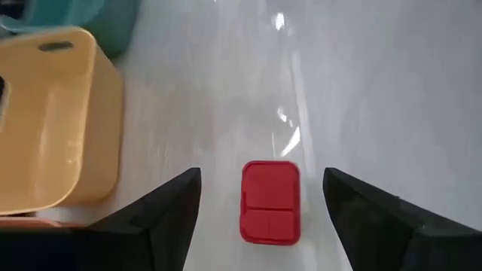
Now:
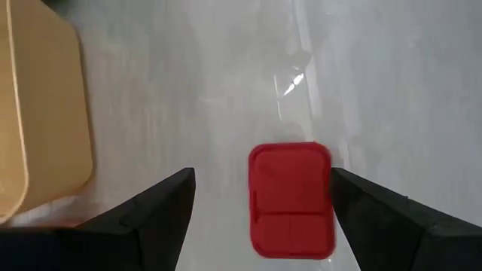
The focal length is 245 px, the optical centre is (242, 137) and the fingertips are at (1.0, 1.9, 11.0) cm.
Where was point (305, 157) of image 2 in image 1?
[282, 171]
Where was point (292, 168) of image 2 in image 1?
[272, 177]
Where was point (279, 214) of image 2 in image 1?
[262, 210]
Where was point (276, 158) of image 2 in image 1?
[262, 168]
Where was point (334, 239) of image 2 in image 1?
[299, 230]
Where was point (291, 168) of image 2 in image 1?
[271, 177]
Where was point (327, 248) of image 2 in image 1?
[294, 237]
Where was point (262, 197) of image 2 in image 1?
[250, 196]
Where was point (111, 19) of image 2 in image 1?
[149, 70]
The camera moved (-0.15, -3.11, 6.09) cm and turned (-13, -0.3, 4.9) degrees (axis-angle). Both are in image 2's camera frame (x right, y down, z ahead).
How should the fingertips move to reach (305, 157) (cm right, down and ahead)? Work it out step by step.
In image 1: (282, 171)
Lens distortion: small
Without the rotation = (282, 171) rotated by (13, 0.3, -4.9) degrees = (284, 112)
Shift in y = 112 - 157 = -45 px
Pixels from centre = 112 - 137 = -25 px
Depth = (focal length × move down - pixels from centre × move ahead) / shift = (245 × (-3.11) - (-25) × 6.09) / (-45) = (-761.95 - (-152.25)) / (-45) = -609.7 / (-45) = 13.5 cm
Right of the camera = (x - centre x) × depth / focal length = (305 - 242) × 13.5 / 245 = 3.5 cm
Down from the camera = (y - centre y) × depth / focal length = (157 - 137) × 13.5 / 245 = 1.1 cm
From the fingertips = (right, down, depth) - fingertips = (3.5, 1.1, 13.5) - (1.0, 1.9, 11.0) = (2.5, -0.8, 2.5) cm
Between the fingers? no
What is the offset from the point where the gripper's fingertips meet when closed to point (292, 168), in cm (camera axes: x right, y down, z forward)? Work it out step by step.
In image 1: (272, 177)
Lens distortion: small
Without the rotation = (272, 177) rotated by (13, 0.3, -4.9) degrees = (274, 118)
Shift in y = 118 - 168 = -50 px
Pixels from centre = 118 - 137 = -19 px
Depth = (focal length × move down - pixels from centre × move ahead) / shift = (245 × (-3.11) - (-19) × 6.09) / (-50) = (-761.95 - (-115.71)) / (-50) = -646.24 / (-50) = 12.9 cm
Right of the camera = (x - centre x) × depth / focal length = (292 - 242) × 12.9 / 245 = 2.6 cm
Down from the camera = (y - centre y) × depth / focal length = (168 - 137) × 12.9 / 245 = 1.6 cm
From the fingertips = (right, down, depth) - fingertips = (2.6, 1.6, 12.9) - (1.0, 1.9, 11.0) = (1.6, -0.3, 1.9) cm
Between the fingers? no
